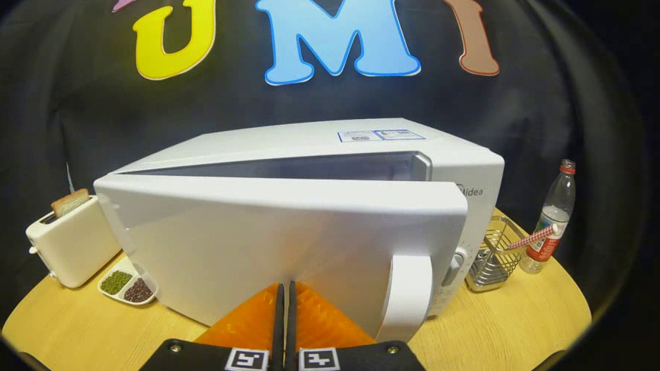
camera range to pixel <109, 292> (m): 0.254
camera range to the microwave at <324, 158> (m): 0.175
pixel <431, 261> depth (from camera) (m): 0.118
